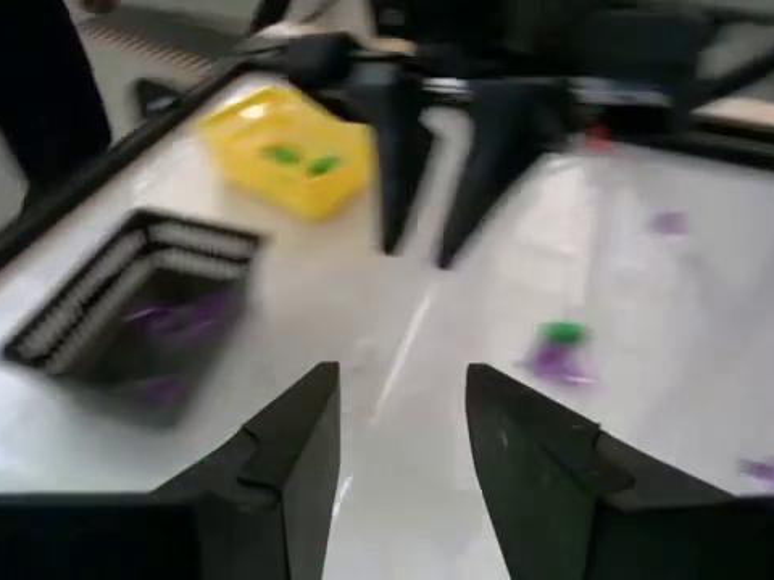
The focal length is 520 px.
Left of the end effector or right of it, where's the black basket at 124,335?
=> left
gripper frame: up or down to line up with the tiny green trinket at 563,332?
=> down
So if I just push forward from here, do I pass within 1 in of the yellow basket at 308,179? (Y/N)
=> N.
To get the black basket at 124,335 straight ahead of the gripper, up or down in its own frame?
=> down
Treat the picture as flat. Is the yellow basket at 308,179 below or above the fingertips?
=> Above.
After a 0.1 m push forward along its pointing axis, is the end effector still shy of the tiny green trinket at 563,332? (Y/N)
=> Y.
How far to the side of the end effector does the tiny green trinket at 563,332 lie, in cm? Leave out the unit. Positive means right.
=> 14.3
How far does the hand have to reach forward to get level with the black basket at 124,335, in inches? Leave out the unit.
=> 9.7
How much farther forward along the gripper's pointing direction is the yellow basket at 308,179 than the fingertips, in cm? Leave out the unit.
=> 34.4
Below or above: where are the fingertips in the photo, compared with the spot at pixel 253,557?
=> Above.
